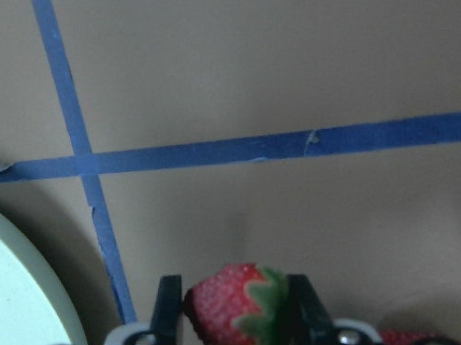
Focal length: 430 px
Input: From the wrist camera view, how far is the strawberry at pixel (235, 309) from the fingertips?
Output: 3.5 cm
